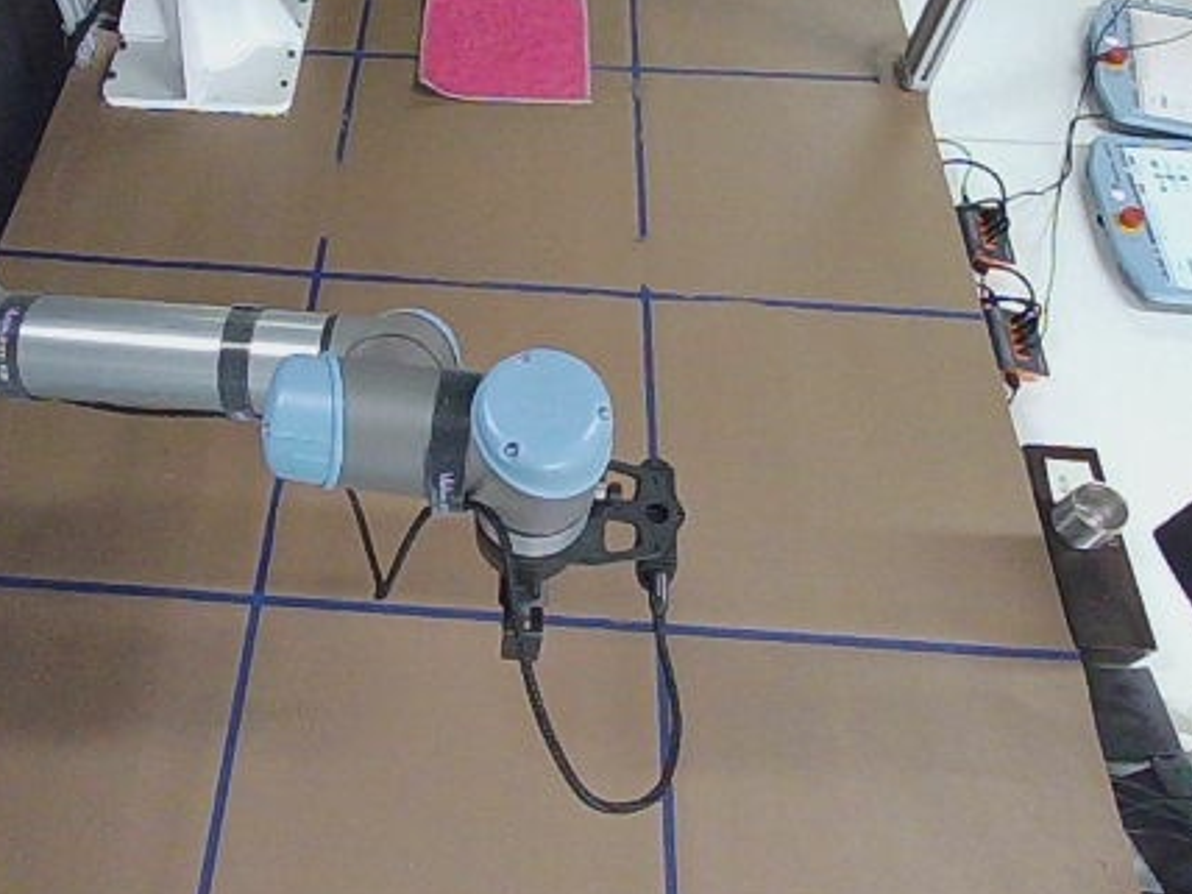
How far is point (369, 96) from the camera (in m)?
1.43
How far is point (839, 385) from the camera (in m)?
1.17
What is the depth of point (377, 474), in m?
0.57
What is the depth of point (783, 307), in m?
1.23
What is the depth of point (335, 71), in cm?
145.9
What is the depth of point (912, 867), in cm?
88.8
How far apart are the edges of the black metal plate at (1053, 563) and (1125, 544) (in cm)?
9.5
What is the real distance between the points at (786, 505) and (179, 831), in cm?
66.8
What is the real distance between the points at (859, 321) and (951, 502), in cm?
23.7
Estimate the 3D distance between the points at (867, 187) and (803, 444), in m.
0.41
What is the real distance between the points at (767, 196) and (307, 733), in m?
0.85
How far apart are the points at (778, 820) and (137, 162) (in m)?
1.05
